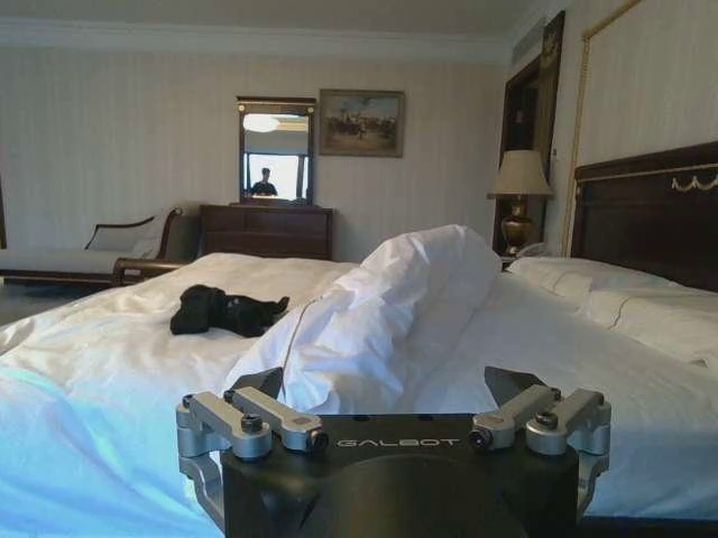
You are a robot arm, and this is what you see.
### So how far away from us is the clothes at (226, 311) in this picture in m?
approx. 1.11 meters

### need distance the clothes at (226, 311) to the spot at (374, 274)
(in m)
approx. 0.42 meters

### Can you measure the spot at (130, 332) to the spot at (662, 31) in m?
approx. 2.44 meters

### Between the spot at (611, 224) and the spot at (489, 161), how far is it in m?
approx. 2.20 meters

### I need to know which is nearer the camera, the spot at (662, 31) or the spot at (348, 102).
the spot at (662, 31)

